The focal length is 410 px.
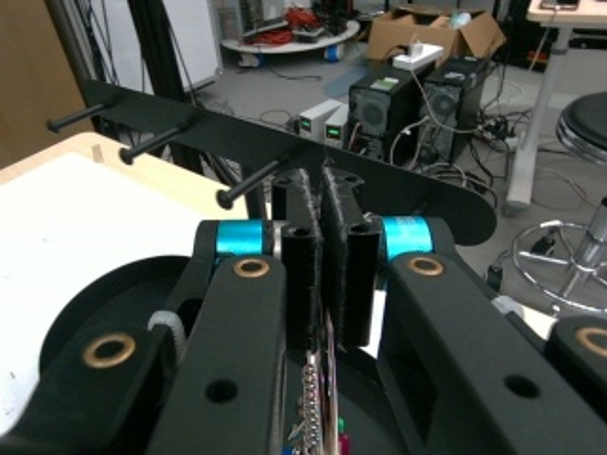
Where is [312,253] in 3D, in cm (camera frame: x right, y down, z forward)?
(0.2, 0.5, 8.7)

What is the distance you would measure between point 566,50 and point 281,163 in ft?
5.098

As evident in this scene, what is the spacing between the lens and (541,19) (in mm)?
1016

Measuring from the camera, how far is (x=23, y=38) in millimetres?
1529

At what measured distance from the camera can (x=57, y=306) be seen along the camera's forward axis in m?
0.364

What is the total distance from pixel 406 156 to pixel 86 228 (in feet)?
4.707

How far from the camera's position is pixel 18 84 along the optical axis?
157.3 centimetres

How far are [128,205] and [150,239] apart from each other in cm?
8.1

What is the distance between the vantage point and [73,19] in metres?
1.641

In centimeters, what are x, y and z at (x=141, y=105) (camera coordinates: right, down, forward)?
(-9.2, -7.0, 23.0)

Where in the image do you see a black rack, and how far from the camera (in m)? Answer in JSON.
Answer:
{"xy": [192, 129], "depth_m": 0.214}

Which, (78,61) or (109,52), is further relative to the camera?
(78,61)

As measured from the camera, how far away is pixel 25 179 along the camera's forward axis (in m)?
0.546

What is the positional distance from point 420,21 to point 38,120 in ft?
6.707

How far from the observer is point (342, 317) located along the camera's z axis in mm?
92

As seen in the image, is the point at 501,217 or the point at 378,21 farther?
the point at 378,21

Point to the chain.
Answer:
(313, 399)

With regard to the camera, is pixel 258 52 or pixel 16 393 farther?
pixel 258 52

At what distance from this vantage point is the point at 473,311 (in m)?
0.065
